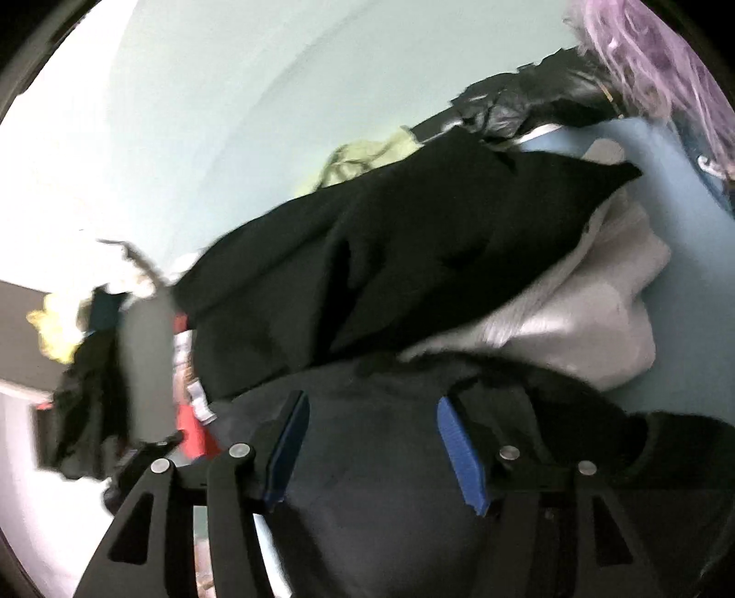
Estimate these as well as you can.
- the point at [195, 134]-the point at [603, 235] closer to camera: the point at [603, 235]
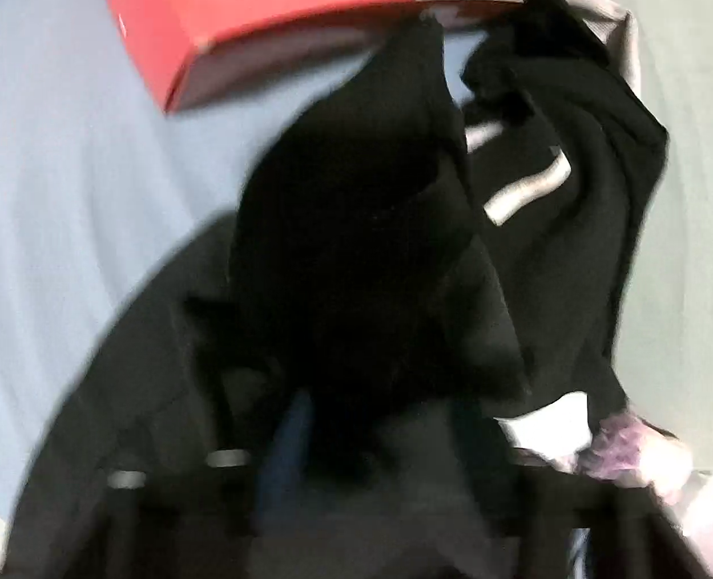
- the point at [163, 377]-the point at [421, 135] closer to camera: the point at [163, 377]
